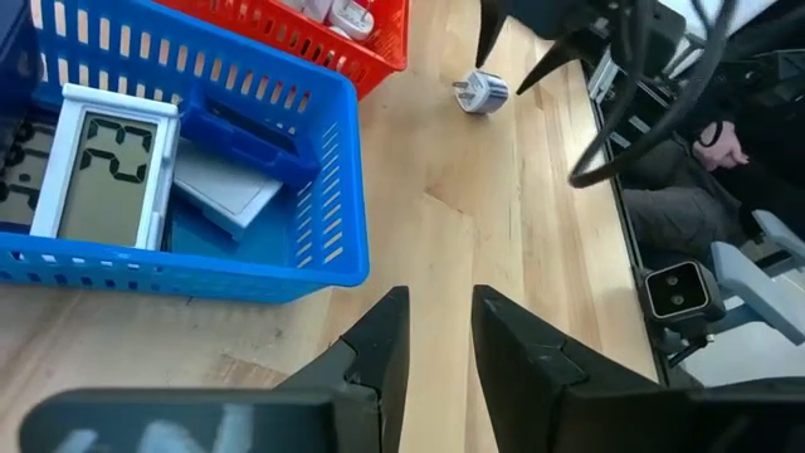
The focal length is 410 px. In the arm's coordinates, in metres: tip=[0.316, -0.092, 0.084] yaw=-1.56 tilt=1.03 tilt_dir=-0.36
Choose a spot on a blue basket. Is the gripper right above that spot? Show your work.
Blue basket: at (315, 247)
Where the gripper would land: (311, 379)
Offset right in the image ≈ -0.015 m
Offset up in the image ≈ 0.051 m
Image right, in the arm's axes = (cos(yaw), sin(yaw)) = (cos(-1.56), sin(-1.56)) = (0.011, -1.000)
Image up, in the arm's axes = (-sin(yaw), cos(yaw)) = (1.000, 0.011)
Move = offset right × image right + offset up × image up = -0.015 × (0.011, -1.000) + 0.051 × (1.000, 0.011) = (0.051, 0.016) m
Target = tip + move = (0.316, -0.092) + (0.051, 0.016) = (0.367, -0.076) m
Distance to move = √(0.051² + 0.016²) = 0.053 m
Lined up (within 0.02 m)? 0.053 ≥ 0.02, so no
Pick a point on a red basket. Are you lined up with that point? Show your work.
Red basket: at (260, 19)
Where the gripper would land: (311, 379)
Offset right in the image ≈ -0.067 m
Offset up in the image ≈ 0.169 m
Image right, in the arm's axes = (cos(yaw), sin(yaw)) = (cos(-1.56), sin(-1.56)) = (0.011, -1.000)
Image up, in the arm's axes = (-sin(yaw), cos(yaw)) = (1.000, 0.011)
Move = offset right × image right + offset up × image up = -0.067 × (0.011, -1.000) + 0.169 × (1.000, 0.011) = (0.168, 0.069) m
Target = tip + move = (0.316, -0.092) + (0.168, 0.069) = (0.484, -0.023) m
Distance to move = √(0.168² + 0.069²) = 0.182 m
Lined up (within 0.02 m)? 0.182 ≥ 0.02, so no
